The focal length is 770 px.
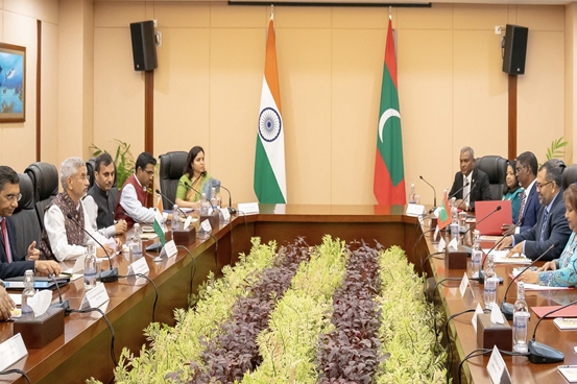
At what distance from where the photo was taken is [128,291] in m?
3.12

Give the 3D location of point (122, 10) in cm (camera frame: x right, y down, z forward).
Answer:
(-172, -187, 803)

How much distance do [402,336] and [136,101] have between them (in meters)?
5.73

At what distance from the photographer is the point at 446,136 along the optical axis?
7987mm

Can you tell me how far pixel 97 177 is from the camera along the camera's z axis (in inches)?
194

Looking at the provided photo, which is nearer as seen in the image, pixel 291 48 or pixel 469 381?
pixel 469 381

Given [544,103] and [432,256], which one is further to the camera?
[544,103]

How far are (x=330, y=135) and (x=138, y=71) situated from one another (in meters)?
2.11

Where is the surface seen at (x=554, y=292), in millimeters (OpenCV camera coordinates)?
(1120, 424, 3250)

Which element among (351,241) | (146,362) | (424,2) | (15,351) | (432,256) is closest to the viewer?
(15,351)

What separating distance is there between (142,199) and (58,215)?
1.69 m

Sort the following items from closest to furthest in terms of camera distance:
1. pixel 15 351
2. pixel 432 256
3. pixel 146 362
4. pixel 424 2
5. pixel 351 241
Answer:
pixel 15 351 → pixel 146 362 → pixel 432 256 → pixel 351 241 → pixel 424 2

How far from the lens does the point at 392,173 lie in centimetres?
784

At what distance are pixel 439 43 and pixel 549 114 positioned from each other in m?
1.35

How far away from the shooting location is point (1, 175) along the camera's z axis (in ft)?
11.1

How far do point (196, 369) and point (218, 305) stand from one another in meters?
0.95

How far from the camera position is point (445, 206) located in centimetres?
439

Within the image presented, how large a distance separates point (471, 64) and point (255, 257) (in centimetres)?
402

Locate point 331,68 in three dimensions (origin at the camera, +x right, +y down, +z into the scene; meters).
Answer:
(0.44, -1.27, 7.98)

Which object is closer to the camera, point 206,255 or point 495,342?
point 495,342

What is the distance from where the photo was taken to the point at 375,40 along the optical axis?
794 centimetres

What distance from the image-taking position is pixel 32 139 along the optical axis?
7.28m

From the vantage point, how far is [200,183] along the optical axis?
6241mm
